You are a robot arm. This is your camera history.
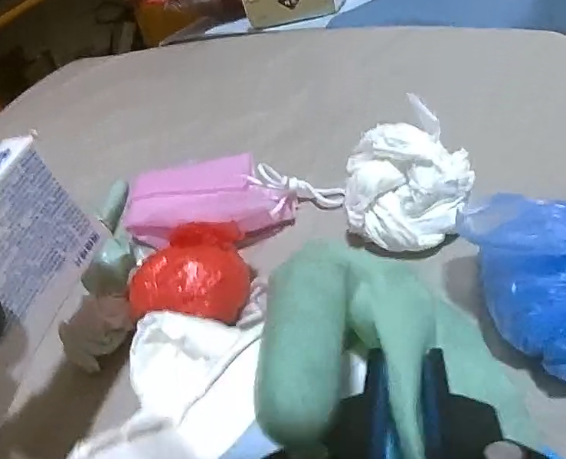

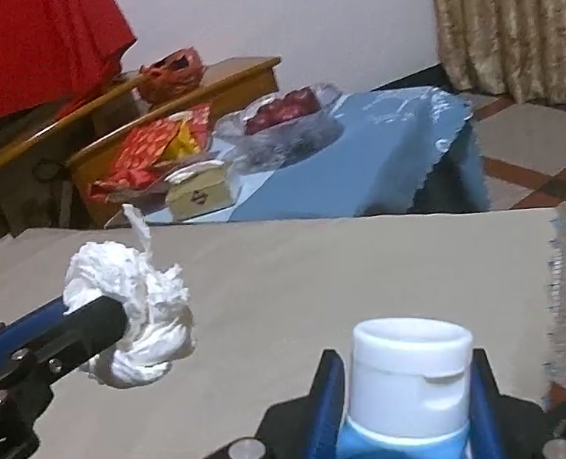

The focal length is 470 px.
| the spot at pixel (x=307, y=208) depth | 71.0 centimetres |
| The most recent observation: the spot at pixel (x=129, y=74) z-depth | 163.6 centimetres |
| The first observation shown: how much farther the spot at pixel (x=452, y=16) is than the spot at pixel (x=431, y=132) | 25.0 centimetres |
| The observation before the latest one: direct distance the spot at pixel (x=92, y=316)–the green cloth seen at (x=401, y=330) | 16.2 centimetres |
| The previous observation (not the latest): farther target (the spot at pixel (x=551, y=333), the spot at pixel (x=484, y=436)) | The spot at pixel (x=551, y=333) |
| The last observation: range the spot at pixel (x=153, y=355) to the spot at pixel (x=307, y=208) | 53.6 centimetres |
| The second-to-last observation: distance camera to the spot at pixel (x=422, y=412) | 9.2 centimetres |
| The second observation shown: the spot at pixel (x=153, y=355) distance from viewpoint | 18.9 centimetres |
